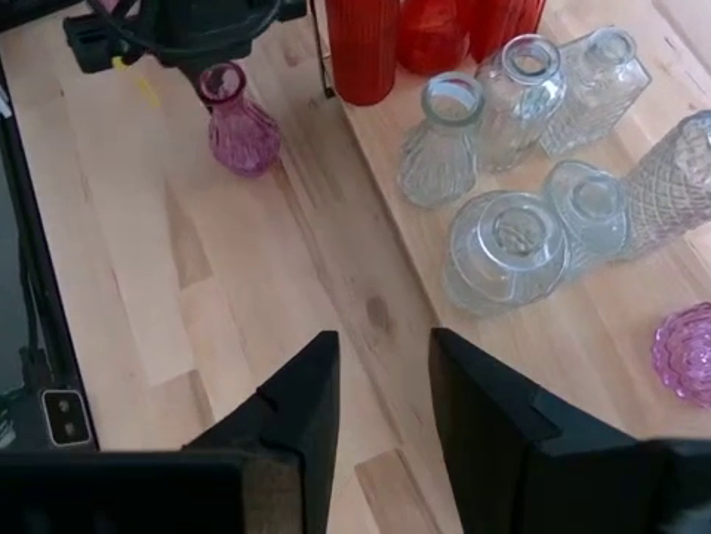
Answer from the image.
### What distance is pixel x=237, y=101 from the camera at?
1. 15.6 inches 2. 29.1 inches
1

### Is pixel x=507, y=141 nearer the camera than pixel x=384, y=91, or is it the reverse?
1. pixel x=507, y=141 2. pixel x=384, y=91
1

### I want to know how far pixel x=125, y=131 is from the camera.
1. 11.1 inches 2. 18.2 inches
2

